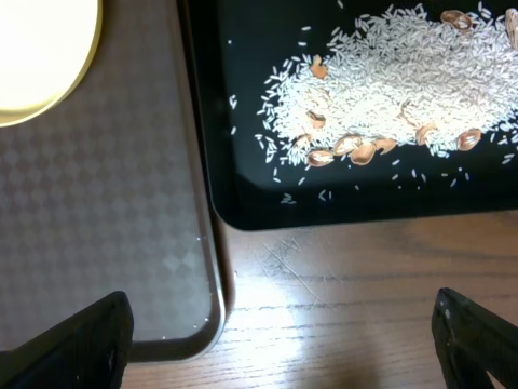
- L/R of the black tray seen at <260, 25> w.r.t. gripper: left
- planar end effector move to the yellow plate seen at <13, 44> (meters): left 0.212, up 0.064
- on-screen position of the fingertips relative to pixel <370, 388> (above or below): above
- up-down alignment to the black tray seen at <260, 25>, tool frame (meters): up 0.076
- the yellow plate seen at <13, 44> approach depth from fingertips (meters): 0.229
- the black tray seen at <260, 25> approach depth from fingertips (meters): 0.214
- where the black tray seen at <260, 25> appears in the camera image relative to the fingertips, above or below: above
